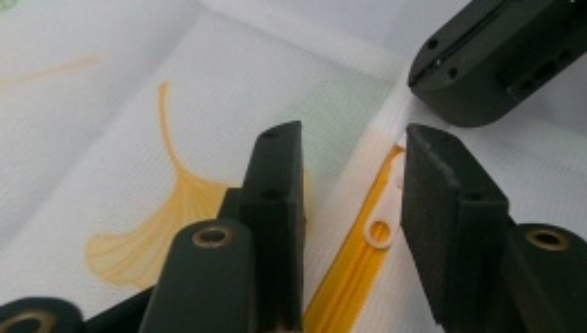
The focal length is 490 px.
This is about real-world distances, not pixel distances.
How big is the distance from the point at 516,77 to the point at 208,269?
8.7 centimetres

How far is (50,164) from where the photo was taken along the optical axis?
12.6 cm

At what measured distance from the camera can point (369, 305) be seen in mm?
112

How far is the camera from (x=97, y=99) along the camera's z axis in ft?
0.443

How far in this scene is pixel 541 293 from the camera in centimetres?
6.0

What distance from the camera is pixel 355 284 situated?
11.4 centimetres

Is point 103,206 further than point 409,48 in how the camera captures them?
No

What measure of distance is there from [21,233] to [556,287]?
0.113 meters

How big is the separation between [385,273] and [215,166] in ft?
0.167

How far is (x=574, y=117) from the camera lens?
0.457ft

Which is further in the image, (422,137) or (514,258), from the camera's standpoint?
(422,137)

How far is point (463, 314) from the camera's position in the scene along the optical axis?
8.0 centimetres

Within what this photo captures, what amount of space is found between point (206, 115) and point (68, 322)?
8.3 centimetres

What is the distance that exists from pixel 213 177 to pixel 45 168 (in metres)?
0.042

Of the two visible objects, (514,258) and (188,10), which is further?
(188,10)

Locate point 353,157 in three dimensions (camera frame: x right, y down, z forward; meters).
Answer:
(0.016, -0.002, 0.130)

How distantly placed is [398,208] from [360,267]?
0.019 metres

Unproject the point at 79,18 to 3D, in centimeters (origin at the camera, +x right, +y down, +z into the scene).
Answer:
(-6.3, -4.4, 14.8)

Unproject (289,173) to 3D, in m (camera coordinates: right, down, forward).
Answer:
(-0.001, 0.001, 0.082)

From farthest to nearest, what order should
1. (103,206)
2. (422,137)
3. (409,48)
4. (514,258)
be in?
(409,48) > (103,206) > (422,137) > (514,258)

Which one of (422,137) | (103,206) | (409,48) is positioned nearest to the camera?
(422,137)

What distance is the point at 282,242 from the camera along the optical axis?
0.076m

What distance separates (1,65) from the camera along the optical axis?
0.139 m
